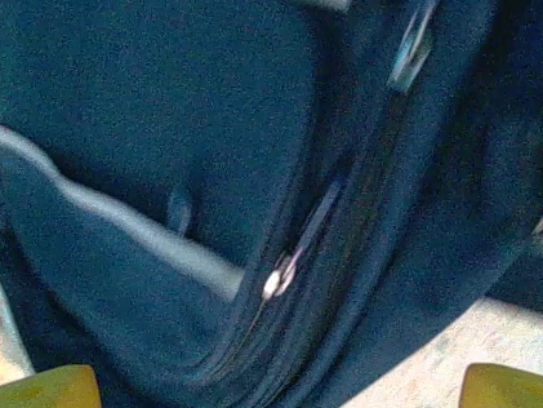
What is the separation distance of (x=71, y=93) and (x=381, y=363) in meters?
0.182

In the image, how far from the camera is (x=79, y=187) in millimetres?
242

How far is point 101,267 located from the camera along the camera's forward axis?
23.9 centimetres

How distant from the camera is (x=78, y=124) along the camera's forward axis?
0.237 m

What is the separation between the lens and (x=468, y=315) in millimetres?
190

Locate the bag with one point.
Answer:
(179, 83)

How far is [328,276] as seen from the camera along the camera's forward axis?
0.163 meters

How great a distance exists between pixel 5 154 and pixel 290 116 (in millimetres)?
207

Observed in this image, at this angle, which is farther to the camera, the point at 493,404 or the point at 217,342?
the point at 217,342

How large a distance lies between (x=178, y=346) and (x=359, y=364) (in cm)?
7.7

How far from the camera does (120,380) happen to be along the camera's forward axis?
0.818 ft

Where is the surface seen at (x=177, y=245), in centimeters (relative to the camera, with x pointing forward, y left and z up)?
(19.9, 3.7, -1.6)

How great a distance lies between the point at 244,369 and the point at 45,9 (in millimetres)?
192

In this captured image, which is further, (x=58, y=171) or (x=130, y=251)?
(x=58, y=171)

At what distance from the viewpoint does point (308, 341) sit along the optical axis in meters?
0.176

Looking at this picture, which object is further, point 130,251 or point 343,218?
point 130,251

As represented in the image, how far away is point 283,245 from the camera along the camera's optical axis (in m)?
0.168

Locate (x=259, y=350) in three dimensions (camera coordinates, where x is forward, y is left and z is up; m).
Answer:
(0.185, 0.004, -0.054)
